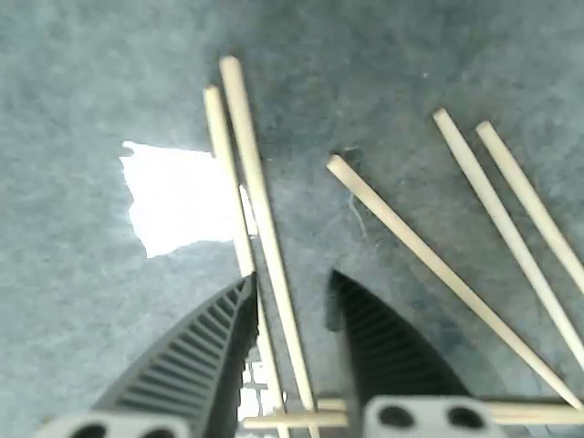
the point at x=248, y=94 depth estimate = 135 millimetres
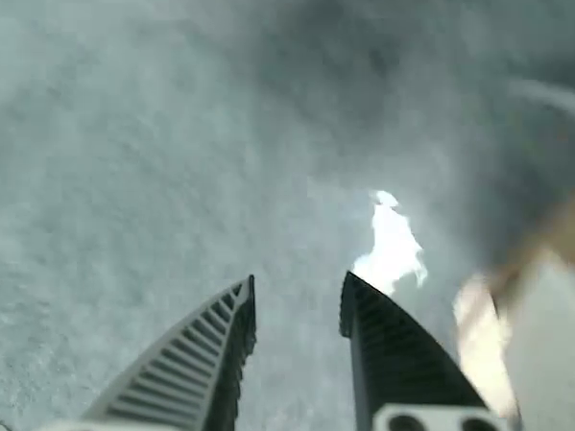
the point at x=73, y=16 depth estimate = 188 millimetres
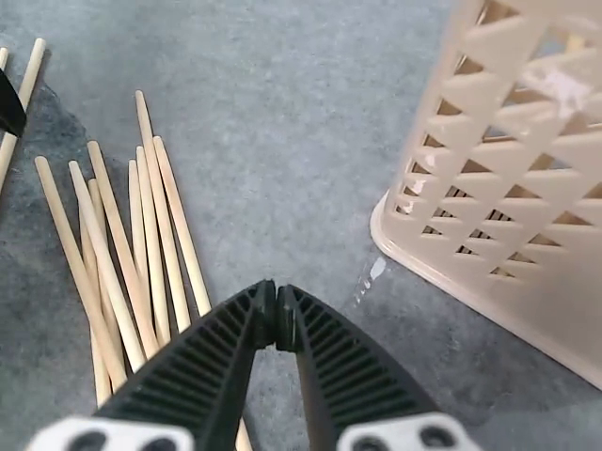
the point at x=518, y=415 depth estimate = 178 millimetres
